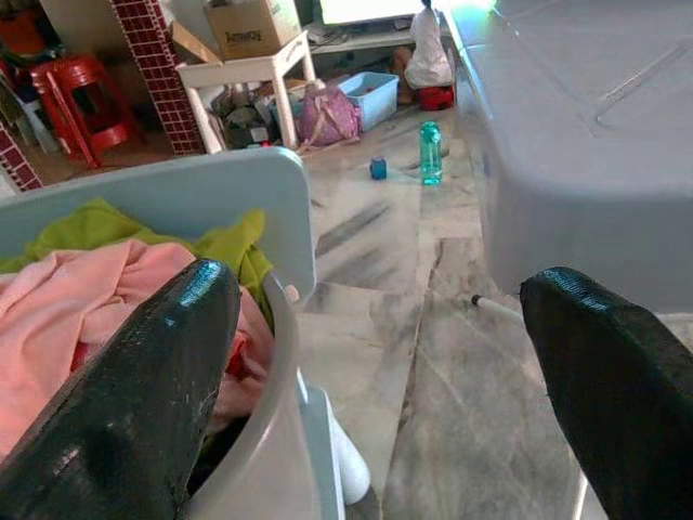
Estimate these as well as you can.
Determine whether pixel (164, 231) is positioned at a distance of less than 600 mm from the camera. (Y/N) Y.
how far pixel (416, 219) from pixel (151, 265)
No need to be exact. 1060 mm.
Compute the depth of pixel (454, 285) in camera coordinates. No need to be exact. 1079 mm.
What distance separates pixel (416, 219) from the camera? No need to be exact. 1309 mm.
For my depth test, please say which of pixel (533, 431) and pixel (59, 304) is the farther object. Pixel (533, 431).
Measure pixel (454, 285) to pixel (59, 304), straight line. No need to be exact. 929 mm.
How distant is pixel (164, 231) from pixel (325, 473)? No need to be exact. 322 mm.
Depth estimate for pixel (325, 473), please. No need to be exact. 493 mm.
